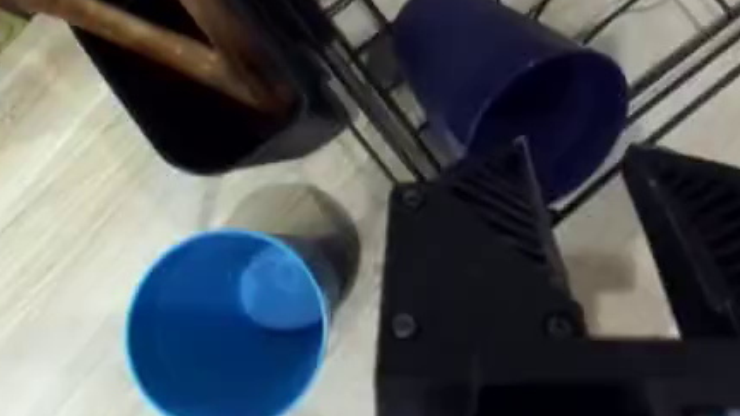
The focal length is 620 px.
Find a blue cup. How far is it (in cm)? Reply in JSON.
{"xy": [506, 69], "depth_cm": 22.6}
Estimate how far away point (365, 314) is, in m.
0.334
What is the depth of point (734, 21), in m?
0.352
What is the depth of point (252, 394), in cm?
26.1
